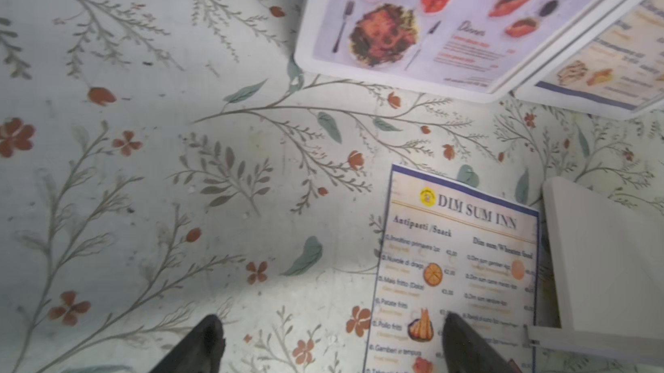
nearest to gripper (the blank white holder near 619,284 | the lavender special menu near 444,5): The lavender special menu.
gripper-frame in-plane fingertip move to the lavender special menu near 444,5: Right: 5.9 cm / up: 9.7 cm.
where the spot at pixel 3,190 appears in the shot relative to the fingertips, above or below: Above.
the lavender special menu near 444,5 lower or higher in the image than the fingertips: Higher.
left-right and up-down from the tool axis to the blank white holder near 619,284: Right: 25.3 cm / down: 9.9 cm.
